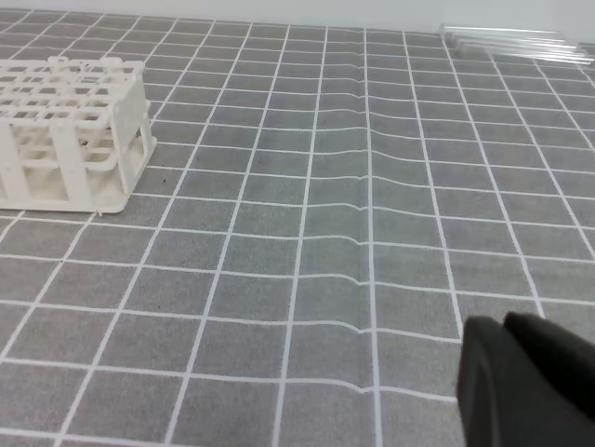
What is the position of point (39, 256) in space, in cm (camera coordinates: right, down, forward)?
(-15.0, 1.0, 34.5)

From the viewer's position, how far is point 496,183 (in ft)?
1.387

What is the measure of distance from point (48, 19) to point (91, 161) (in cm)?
44.6

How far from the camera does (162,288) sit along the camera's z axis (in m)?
0.326

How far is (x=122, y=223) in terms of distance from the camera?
374mm

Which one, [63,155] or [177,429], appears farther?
[63,155]

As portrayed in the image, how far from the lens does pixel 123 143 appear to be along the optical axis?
14.66 inches

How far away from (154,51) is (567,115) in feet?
1.396

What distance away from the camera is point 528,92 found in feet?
1.838

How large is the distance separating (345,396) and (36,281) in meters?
0.188

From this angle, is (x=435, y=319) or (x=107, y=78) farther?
(x=107, y=78)

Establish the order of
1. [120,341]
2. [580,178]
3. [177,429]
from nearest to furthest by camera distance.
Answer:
[177,429], [120,341], [580,178]

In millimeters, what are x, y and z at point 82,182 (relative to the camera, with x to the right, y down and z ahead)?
(-131, -37, 364)

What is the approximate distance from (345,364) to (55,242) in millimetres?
198

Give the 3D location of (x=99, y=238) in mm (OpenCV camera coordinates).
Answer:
(-119, 0, 360)

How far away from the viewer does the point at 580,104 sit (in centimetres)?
54.0

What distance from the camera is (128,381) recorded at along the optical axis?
0.274 metres

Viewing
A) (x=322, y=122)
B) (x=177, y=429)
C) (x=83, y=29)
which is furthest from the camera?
(x=83, y=29)

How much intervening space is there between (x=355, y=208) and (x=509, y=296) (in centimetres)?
11.8

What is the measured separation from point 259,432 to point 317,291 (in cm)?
9.6

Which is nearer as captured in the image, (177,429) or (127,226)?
(177,429)

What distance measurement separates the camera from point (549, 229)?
1.241ft

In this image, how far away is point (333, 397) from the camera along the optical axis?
268 mm
